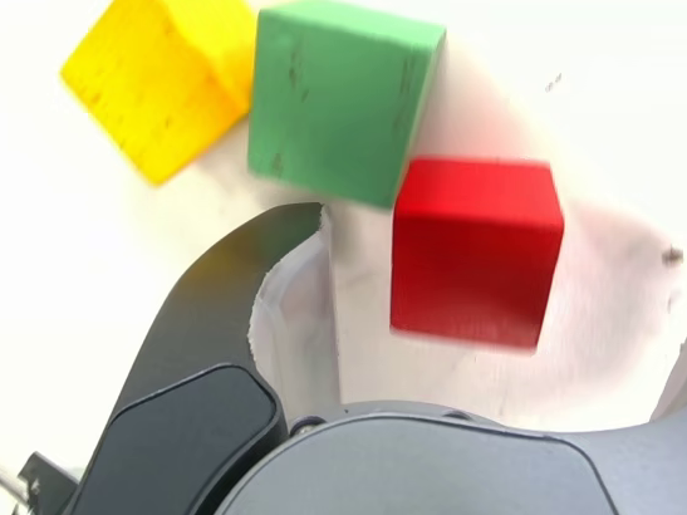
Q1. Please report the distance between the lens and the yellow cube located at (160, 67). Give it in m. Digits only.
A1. 0.12

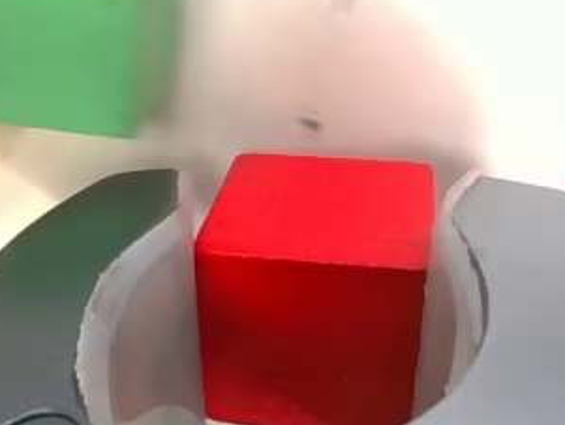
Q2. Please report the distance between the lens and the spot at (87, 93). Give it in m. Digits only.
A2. 0.12

